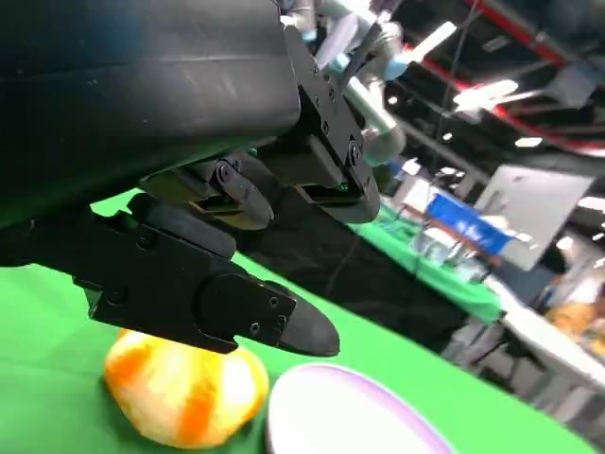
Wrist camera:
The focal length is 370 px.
whats closer to the camera point (500, 127) or the plate located at (349, 416)
=> The plate located at (349, 416).
Which of the two, point (579, 425) or point (515, 158), is further from the camera?
=> Point (515, 158).
camera to point (179, 356) distance pls
A rough figure will do.
=> Approx. 0.2 meters.
